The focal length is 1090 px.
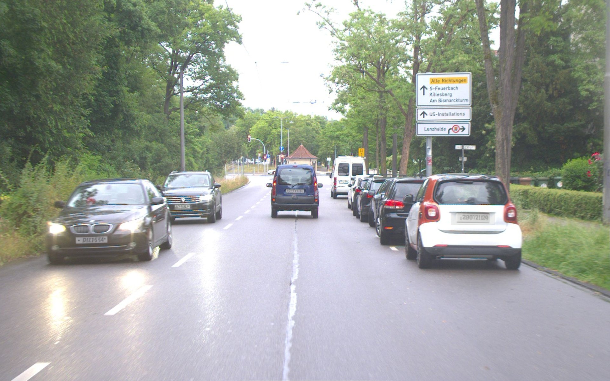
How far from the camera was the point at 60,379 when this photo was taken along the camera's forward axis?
26.2 ft

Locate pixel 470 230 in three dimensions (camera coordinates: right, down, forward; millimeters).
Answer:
(2662, 700, 17280)

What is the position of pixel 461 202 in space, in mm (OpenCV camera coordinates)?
(2522, 243, 17337)

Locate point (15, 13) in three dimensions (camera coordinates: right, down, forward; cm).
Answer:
(-1052, -631, 3985)

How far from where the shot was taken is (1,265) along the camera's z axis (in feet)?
61.3

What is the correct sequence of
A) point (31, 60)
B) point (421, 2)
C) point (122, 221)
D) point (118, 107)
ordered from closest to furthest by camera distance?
1. point (122, 221)
2. point (31, 60)
3. point (421, 2)
4. point (118, 107)

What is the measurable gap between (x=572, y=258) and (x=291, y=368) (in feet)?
33.9

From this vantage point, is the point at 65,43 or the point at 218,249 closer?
the point at 218,249

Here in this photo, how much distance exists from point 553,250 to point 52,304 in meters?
10.4

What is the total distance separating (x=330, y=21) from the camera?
194ft

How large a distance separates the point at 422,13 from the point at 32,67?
22.1m

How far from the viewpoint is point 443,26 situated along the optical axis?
171 ft

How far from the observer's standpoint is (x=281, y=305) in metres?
12.4

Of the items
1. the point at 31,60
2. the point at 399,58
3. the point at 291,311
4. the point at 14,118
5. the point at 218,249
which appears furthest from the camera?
the point at 399,58

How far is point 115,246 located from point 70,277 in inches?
116

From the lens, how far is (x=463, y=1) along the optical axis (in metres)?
51.9

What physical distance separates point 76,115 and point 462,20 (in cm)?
2340

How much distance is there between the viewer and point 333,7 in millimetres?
60624

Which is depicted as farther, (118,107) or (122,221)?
(118,107)

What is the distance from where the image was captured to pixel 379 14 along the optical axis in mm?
59845

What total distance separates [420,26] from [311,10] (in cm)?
1033

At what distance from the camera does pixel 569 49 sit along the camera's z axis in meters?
59.9
